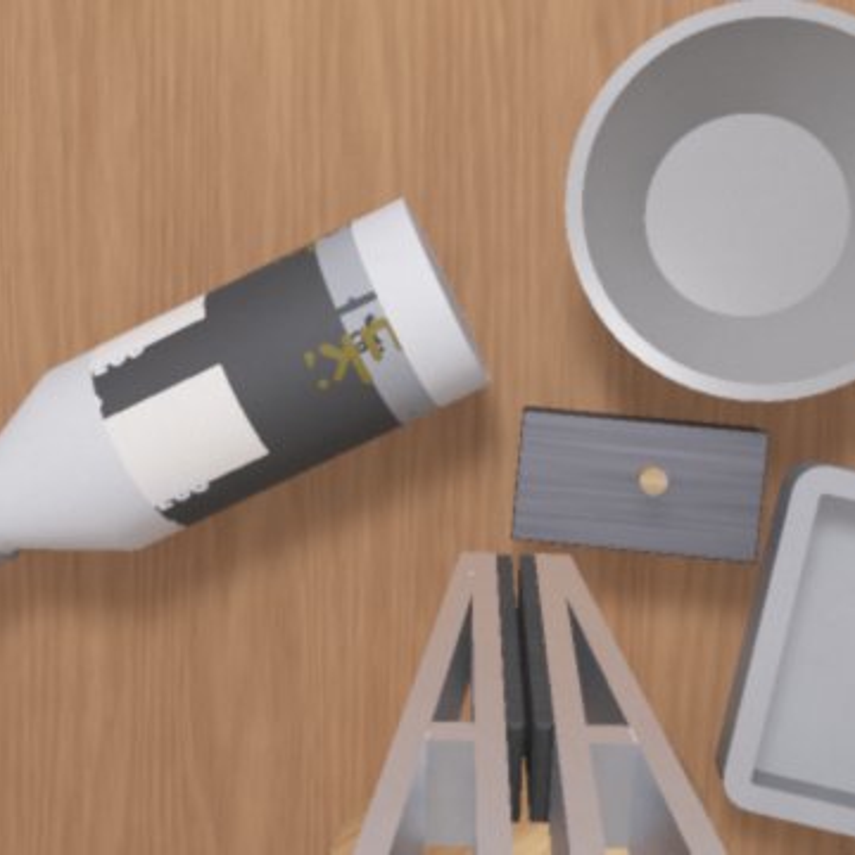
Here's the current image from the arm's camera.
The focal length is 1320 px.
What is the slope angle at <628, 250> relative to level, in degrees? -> Approx. 59 degrees.
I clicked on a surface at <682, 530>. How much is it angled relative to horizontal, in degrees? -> Approx. 0 degrees.
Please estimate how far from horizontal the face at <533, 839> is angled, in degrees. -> Approx. 0 degrees.
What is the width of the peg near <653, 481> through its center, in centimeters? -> Approx. 0.7 cm.
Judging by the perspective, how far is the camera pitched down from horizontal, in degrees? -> Approx. 84 degrees.
